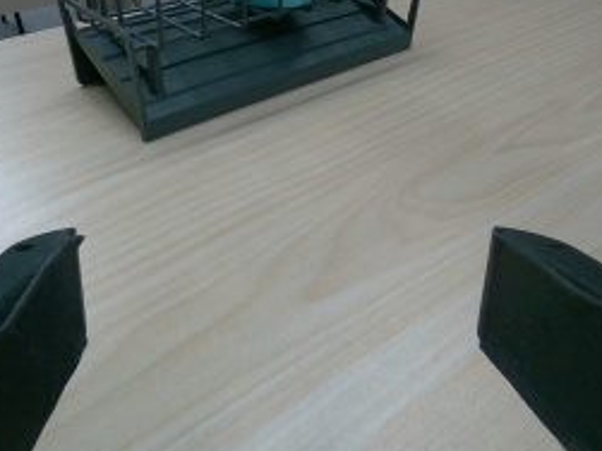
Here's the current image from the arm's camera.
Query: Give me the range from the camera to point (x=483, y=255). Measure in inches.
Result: ~9.6 in
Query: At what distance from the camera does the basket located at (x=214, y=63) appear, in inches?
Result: ~12.8 in
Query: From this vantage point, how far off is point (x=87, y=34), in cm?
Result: ~31.5 cm
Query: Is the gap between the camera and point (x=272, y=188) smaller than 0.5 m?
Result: Yes
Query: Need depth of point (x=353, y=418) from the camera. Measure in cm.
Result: ~17.5 cm
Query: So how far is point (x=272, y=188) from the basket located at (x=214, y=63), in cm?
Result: ~10.5 cm
